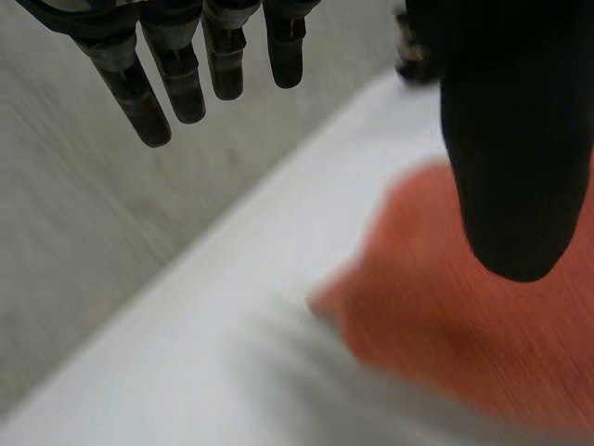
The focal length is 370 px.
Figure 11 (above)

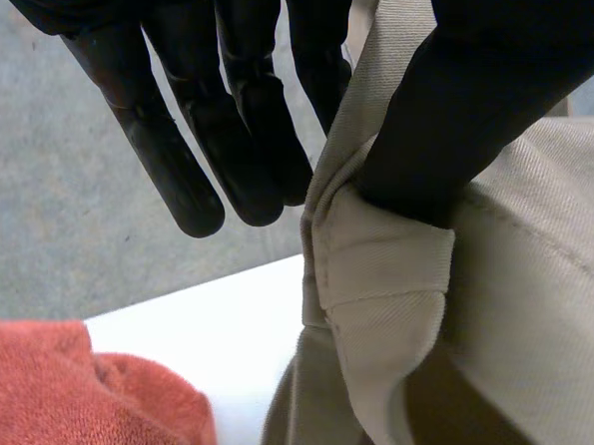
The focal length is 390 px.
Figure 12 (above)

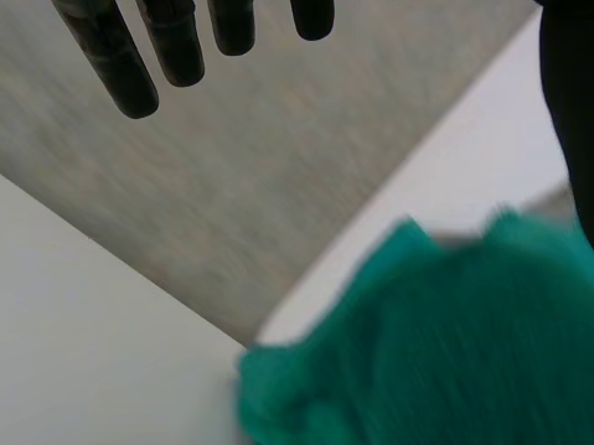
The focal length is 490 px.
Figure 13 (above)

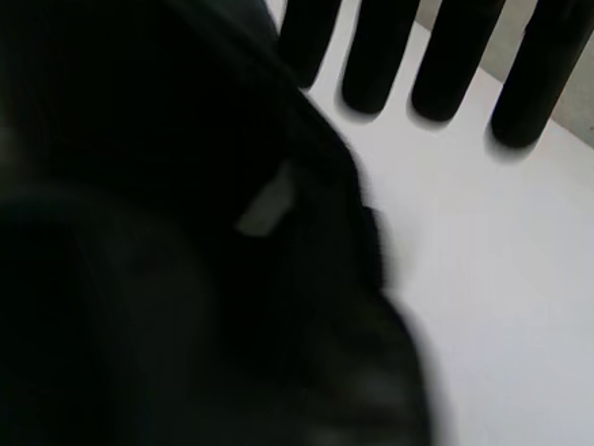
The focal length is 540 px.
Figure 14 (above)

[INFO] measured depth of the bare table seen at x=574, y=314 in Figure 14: 29 cm
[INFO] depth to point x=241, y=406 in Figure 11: 27 cm
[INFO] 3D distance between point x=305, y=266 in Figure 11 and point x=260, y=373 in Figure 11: 12 cm
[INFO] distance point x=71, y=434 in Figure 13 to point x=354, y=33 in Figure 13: 45 cm
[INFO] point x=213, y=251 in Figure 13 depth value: 56 cm
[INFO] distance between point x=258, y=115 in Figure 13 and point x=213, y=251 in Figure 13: 16 cm
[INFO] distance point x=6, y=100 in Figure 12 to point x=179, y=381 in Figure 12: 45 cm
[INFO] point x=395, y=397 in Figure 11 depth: 21 cm
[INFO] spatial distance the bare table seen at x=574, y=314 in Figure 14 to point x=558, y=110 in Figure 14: 40 cm
